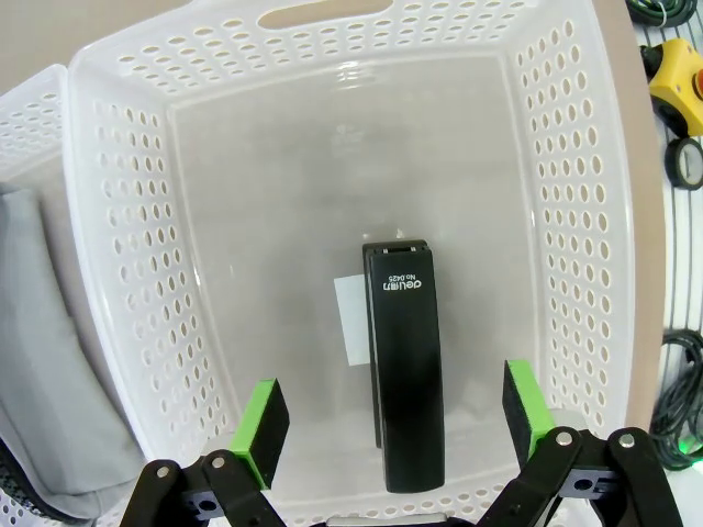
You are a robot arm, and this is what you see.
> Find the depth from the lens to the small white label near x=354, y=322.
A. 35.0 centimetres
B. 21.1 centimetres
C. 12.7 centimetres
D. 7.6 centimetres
B.
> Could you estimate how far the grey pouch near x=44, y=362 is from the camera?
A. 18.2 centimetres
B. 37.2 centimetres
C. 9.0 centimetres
A.
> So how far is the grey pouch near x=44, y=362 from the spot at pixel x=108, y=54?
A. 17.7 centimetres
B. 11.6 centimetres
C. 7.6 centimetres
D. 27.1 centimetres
A.
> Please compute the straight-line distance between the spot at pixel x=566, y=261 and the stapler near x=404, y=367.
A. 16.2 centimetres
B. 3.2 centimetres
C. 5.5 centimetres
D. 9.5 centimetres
D.
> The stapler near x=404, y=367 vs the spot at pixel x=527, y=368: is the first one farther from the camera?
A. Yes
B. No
A.
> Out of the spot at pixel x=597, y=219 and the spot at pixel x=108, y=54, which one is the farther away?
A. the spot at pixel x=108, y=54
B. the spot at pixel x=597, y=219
B.
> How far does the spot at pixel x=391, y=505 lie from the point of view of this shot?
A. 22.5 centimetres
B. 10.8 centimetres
A.
